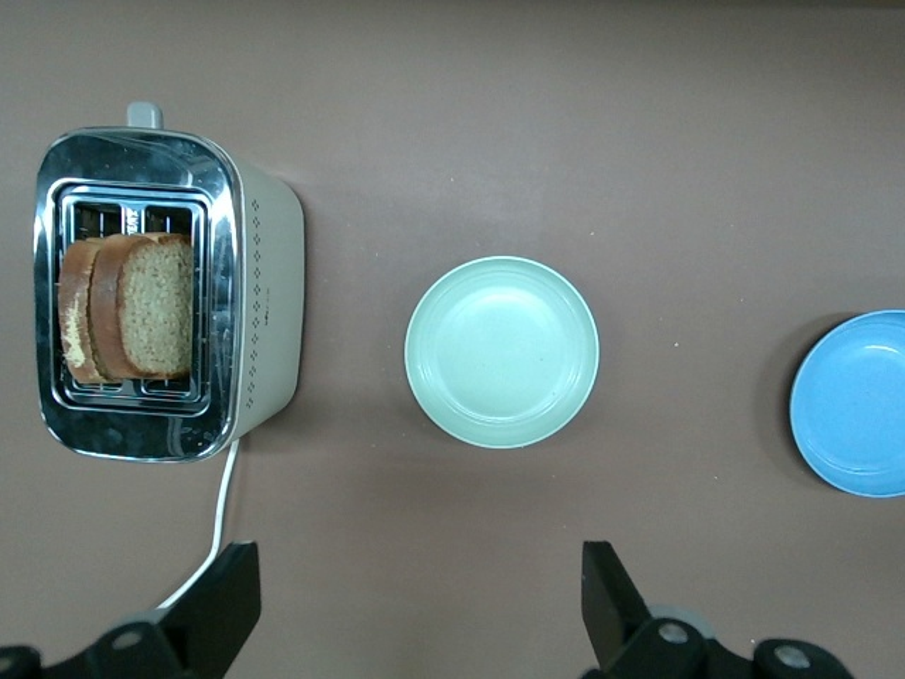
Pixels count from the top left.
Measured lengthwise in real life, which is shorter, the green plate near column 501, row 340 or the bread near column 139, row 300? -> the bread
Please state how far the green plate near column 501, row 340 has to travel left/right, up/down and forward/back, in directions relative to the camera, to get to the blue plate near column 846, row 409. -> right 37 centimetres, down 7 centimetres, back 0 centimetres
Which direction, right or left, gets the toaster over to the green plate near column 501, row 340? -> right
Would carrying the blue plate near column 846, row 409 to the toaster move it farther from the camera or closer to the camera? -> closer
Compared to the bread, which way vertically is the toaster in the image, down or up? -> up
